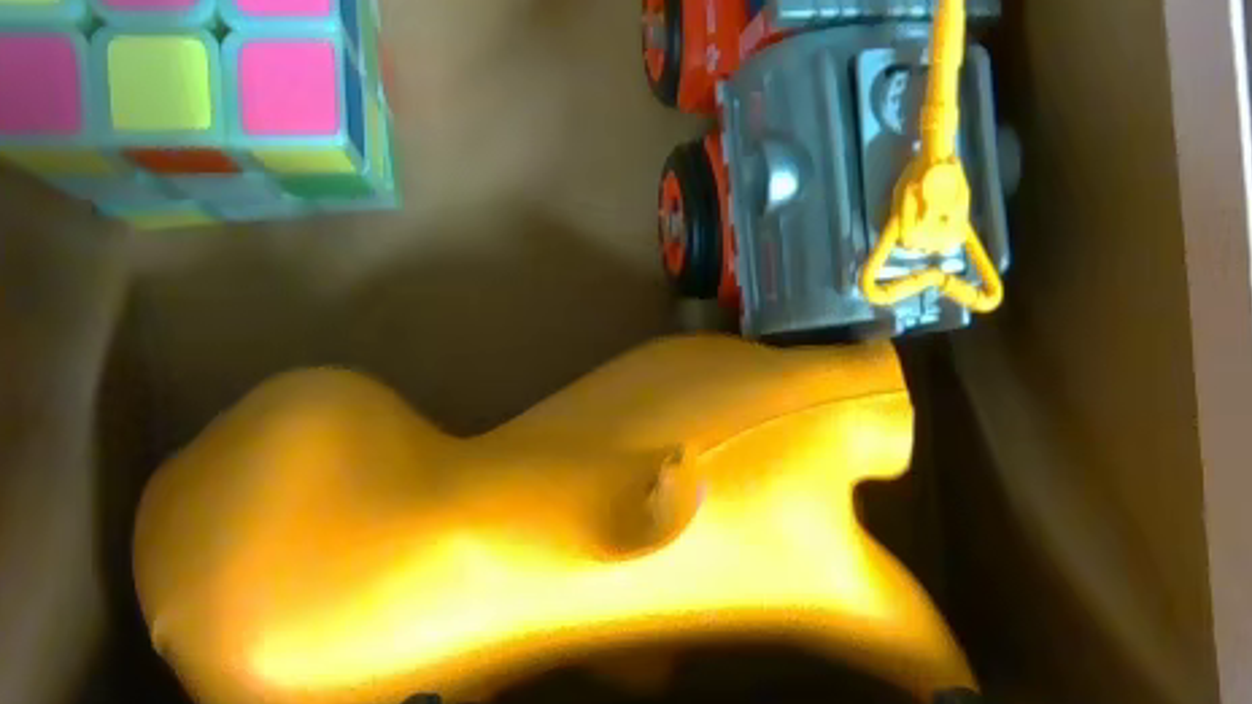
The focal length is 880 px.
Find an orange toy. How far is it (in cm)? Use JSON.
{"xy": [381, 559], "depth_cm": 14.2}
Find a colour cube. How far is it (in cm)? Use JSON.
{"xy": [171, 63], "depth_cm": 13.6}
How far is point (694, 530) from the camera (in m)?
0.149
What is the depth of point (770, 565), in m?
0.154
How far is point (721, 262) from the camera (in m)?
0.174
